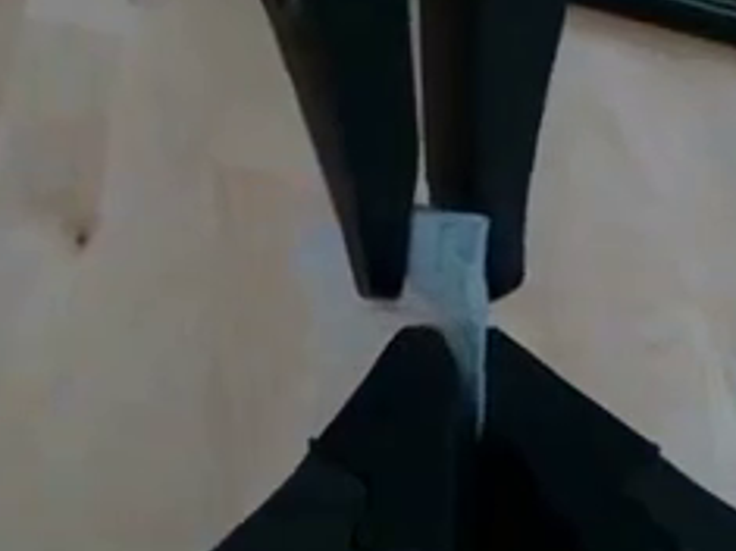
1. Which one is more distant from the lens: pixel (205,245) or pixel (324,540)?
pixel (205,245)
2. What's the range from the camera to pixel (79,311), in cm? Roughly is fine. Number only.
34
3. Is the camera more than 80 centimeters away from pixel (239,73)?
No
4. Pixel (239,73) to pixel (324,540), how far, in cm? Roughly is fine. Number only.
41
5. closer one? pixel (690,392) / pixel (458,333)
pixel (458,333)
